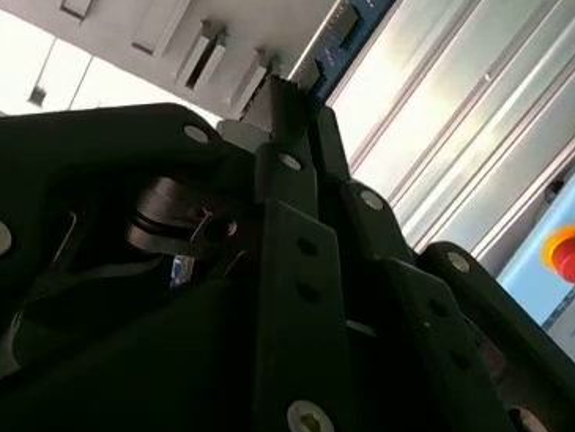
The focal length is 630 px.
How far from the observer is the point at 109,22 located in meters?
0.341

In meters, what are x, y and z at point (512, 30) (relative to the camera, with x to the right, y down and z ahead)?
(0.133, -0.110, 0.369)

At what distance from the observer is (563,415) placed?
0.105 metres

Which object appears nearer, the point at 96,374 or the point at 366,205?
the point at 96,374

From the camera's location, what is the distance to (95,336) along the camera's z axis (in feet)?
0.240

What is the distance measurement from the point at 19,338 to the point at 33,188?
20 mm

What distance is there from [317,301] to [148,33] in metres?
0.286

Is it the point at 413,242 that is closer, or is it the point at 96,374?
the point at 96,374

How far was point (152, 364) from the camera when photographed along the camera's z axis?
0.073m

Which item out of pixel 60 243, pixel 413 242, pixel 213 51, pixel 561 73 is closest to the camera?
pixel 60 243

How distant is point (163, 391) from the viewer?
2.79 inches

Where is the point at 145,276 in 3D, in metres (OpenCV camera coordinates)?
(-0.025, 0.011, 0.110)

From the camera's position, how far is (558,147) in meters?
0.414

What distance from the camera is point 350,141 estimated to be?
403 millimetres

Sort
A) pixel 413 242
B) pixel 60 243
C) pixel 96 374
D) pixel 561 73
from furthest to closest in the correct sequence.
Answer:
1. pixel 413 242
2. pixel 561 73
3. pixel 60 243
4. pixel 96 374

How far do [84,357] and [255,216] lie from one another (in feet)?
0.137

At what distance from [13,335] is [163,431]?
24 millimetres

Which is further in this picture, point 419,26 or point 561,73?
point 561,73

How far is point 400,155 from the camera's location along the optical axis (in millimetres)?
411

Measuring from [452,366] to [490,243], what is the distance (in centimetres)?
38.5

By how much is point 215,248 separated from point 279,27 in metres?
0.265

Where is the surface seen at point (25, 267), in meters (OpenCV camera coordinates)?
(-0.031, 0.006, 0.072)

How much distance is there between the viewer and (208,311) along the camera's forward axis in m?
0.085
